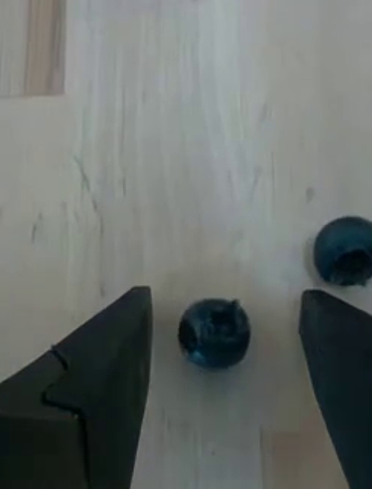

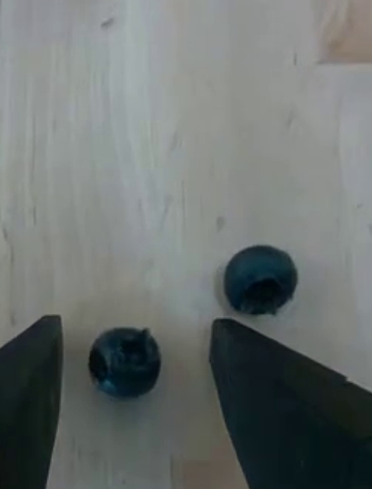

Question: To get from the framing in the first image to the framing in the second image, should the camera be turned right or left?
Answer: right

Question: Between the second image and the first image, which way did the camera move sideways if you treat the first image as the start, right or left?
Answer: right

